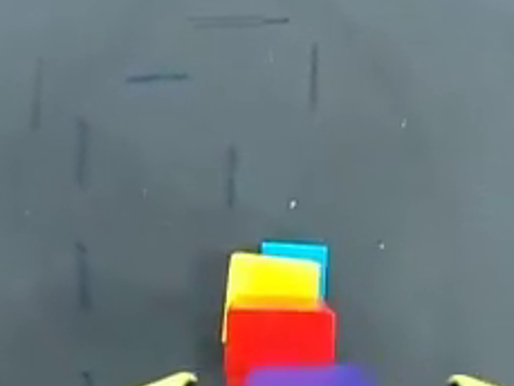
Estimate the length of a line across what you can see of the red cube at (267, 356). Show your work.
True size ≈ 3.3 cm
Edges: (224, 358), (332, 355)
Size in the image = sqrt((332 - 224)^2 + (358 - 355)^2) = 108 px
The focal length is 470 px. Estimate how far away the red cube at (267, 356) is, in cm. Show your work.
Depth = focal length * true size / size in the image = 470 * 3.3 / 108 = 14.4 cm
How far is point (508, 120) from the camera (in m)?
0.27
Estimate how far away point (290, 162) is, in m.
0.25
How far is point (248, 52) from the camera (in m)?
0.25
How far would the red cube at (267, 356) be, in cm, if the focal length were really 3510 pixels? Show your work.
Depth = focal length * true size / size in the image = 3510 * 3.3 / 108 = 107.2 cm
